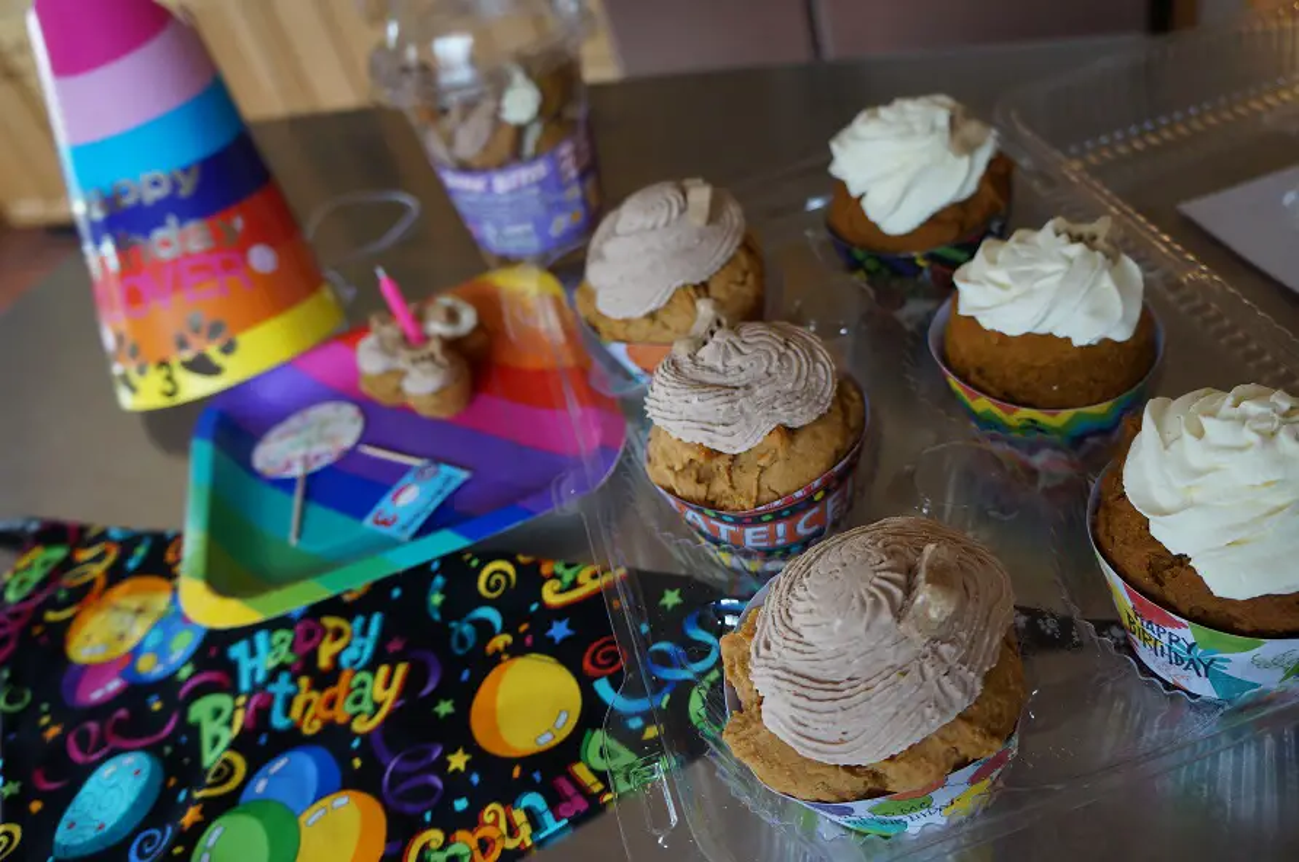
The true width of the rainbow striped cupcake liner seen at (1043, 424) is 6 centimetres.
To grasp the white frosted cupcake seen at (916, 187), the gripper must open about 6 centimetres.
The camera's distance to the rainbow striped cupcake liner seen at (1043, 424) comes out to 40 centimetres.
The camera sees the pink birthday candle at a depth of 50 centimetres.
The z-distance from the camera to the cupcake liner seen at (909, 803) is 32 centimetres.
